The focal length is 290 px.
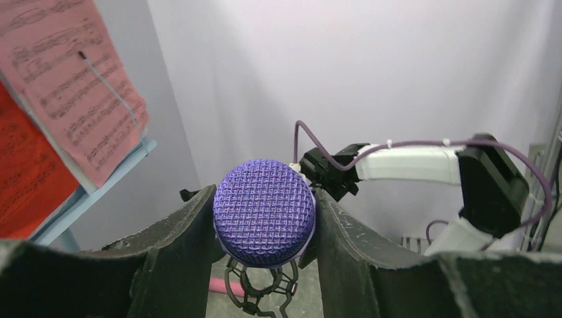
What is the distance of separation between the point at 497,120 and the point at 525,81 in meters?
0.09

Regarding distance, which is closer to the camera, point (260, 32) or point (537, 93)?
point (537, 93)

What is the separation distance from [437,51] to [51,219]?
78.7cm

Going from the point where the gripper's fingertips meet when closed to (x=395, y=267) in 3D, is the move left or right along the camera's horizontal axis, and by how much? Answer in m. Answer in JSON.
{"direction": "right", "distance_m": 0.023}

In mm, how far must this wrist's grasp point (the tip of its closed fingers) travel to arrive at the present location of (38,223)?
374

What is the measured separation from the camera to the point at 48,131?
38.0cm

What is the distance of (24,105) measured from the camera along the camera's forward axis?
0.35 metres

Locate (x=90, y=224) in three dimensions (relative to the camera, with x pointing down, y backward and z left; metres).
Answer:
(0.163, -0.720, 0.482)

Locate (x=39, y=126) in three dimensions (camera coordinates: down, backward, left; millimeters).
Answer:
(-45, -371, 316)

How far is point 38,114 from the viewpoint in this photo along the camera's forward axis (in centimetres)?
36.9

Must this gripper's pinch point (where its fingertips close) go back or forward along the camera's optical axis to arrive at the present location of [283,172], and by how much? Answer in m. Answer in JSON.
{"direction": "back", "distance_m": 0.021}

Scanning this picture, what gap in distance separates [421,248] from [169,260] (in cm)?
90.2

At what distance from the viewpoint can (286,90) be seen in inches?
31.61

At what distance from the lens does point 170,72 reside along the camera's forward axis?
3.000 ft

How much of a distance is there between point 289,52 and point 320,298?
0.64 metres

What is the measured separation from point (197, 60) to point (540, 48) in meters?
0.83

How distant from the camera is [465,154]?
0.39 meters

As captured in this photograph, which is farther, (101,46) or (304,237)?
(101,46)

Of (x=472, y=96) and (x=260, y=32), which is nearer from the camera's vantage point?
(x=472, y=96)

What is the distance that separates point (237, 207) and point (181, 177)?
0.94 metres

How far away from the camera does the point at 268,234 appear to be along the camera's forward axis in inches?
4.44

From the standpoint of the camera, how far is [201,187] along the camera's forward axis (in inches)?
43.26

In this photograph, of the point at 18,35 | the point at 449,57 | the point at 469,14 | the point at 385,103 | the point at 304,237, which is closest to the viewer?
the point at 304,237

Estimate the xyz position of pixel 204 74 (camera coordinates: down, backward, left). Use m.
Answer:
(-0.264, -0.874, 0.232)

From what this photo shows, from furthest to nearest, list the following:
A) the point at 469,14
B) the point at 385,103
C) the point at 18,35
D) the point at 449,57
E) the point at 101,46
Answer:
the point at 385,103, the point at 449,57, the point at 469,14, the point at 101,46, the point at 18,35

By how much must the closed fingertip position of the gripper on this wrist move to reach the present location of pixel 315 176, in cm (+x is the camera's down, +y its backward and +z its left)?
(1.6, -46.3, -8.2)

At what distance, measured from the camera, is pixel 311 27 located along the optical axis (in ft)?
2.33
